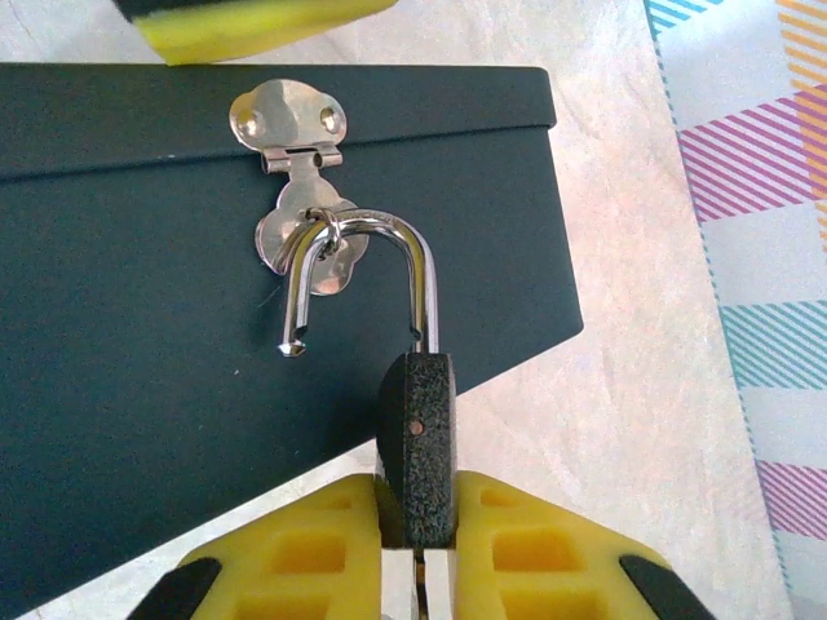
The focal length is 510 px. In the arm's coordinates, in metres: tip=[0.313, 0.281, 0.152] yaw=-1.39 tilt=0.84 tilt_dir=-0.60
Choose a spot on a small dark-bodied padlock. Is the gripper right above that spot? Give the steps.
Small dark-bodied padlock: pixel (416, 428)
Where the gripper would land: (202, 428)
Error right in the image ≈ -0.014 m (measured parallel to the ground, though from here the point appears right of the landing spot)
Error up in the image ≈ 0.016 m
Image right, in the arm's axes = (cos(yaw), sin(yaw)) = (cos(-1.39), sin(-1.39)) = (0.180, -0.984)
Image up, in the arm's axes = (-sin(yaw), cos(yaw)) = (0.984, 0.180)
Move = error right * image right + error up * image up = -0.014 * (0.180, -0.984) + 0.016 * (0.984, 0.180) = (0.013, 0.017) m
Target = tip + move = (0.313, 0.281) + (0.013, 0.017) = (0.326, 0.298) m
Length of the move = sqrt(0.013^2 + 0.017^2) = 0.021 m
Lined up (within 0.02 m)? 0.021 >= 0.02, so no
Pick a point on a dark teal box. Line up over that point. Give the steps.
Dark teal box: pixel (144, 375)
Where the gripper would land: (202, 428)
Error right in the image ≈ -0.045 m
Error up in the image ≈ 0.023 m
Image right, in the arm's axes = (cos(yaw), sin(yaw)) = (cos(-1.39), sin(-1.39)) = (0.180, -0.984)
Image up, in the arm's axes = (-sin(yaw), cos(yaw)) = (0.984, 0.180)
Move = error right * image right + error up * image up = -0.045 * (0.180, -0.984) + 0.023 * (0.984, 0.180) = (0.015, 0.048) m
Target = tip + move = (0.313, 0.281) + (0.015, 0.048) = (0.328, 0.329) m
Length of the move = sqrt(0.015^2 + 0.048^2) = 0.050 m
Already lined up (within 0.02 m)? 0.050 >= 0.02, so no
